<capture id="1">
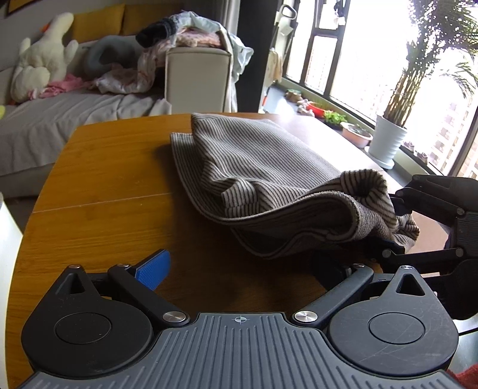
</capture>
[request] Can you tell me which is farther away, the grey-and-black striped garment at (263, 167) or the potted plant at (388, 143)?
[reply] The potted plant
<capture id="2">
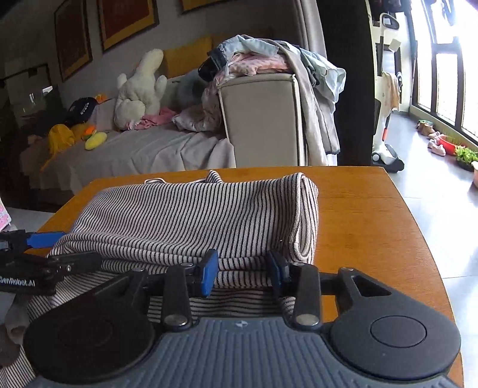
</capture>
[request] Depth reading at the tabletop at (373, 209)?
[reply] 220 millimetres
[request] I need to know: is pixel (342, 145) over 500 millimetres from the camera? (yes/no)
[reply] Yes
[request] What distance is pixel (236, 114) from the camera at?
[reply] 665 millimetres
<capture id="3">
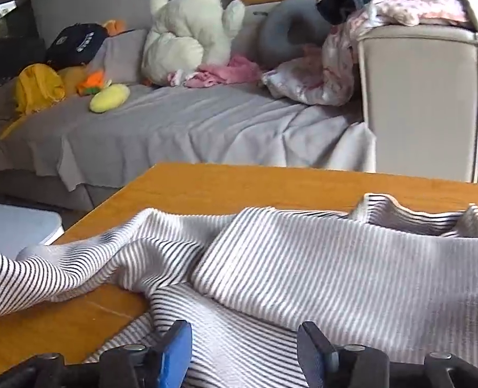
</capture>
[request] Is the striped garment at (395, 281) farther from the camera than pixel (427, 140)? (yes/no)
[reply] No
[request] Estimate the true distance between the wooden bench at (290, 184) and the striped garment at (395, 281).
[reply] 215 millimetres
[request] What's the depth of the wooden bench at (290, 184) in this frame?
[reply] 428 millimetres
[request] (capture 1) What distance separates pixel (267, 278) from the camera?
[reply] 182 millimetres
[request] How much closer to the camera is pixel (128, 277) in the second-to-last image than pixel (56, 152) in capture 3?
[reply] 1347 millimetres
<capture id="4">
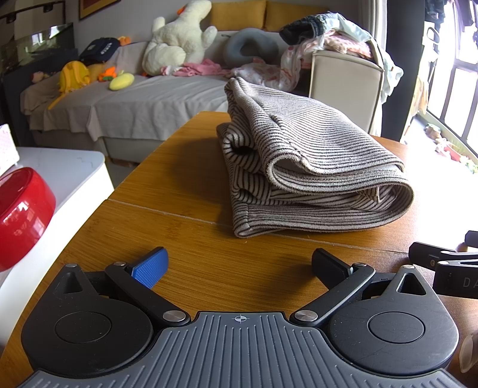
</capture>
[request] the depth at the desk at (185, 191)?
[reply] 216 millimetres
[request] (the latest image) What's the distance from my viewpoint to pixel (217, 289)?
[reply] 138 millimetres
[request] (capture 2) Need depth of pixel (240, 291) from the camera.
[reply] 140 millimetres
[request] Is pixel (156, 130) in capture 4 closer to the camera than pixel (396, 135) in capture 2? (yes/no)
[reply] Yes
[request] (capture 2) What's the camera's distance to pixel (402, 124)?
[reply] 2279 millimetres
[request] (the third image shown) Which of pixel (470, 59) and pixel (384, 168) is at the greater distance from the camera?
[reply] Pixel (384, 168)
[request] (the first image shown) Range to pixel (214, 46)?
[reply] 743 millimetres
